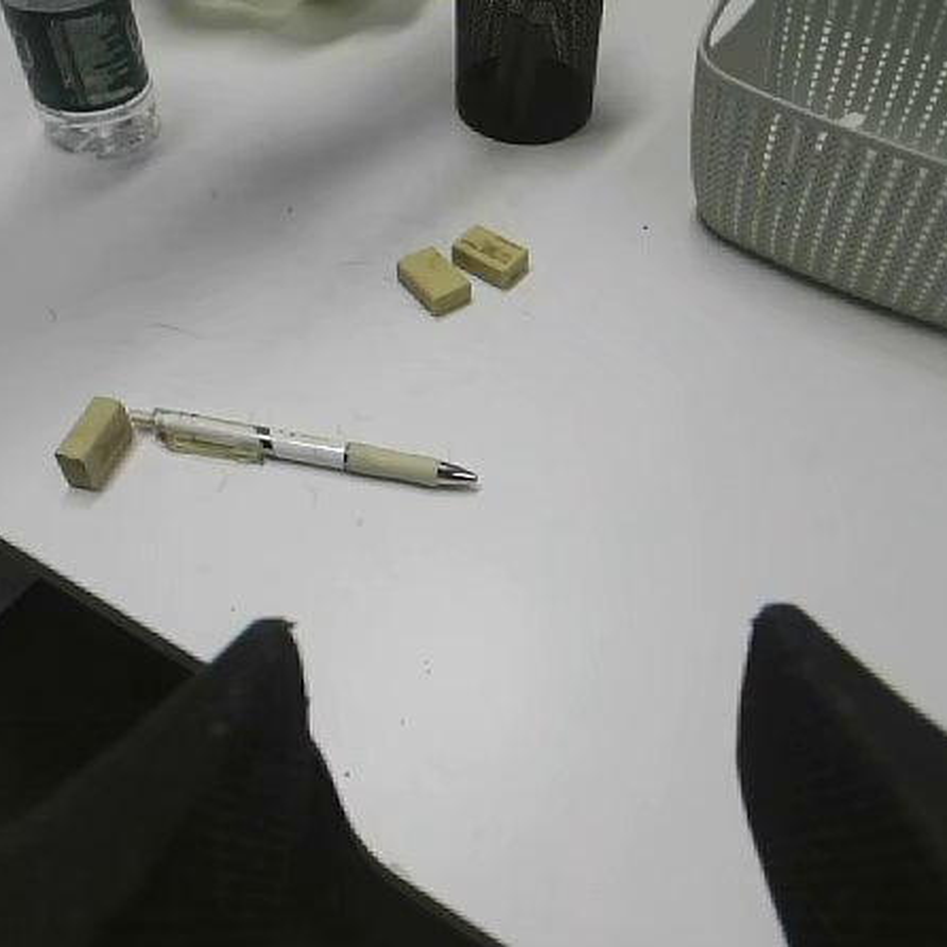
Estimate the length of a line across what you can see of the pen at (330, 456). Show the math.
True size ~ 14.5 cm
Edges: (135, 424), (476, 481)
Size in the image = sqrt((476 - 135)**2 + (481 - 424)**2) = 346 px
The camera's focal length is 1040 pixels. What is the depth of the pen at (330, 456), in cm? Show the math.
Distance from the camera = focal length * true size / size in the image = 1040 * 14.5 / 346 = 43.6 cm
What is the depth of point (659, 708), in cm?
36.6
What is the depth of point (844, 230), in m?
0.47
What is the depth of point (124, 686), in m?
1.17
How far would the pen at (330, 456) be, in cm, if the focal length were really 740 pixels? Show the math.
Distance from the camera = focal length * true size / size in the image = 740 * 14.5 / 346 = 31.0 cm
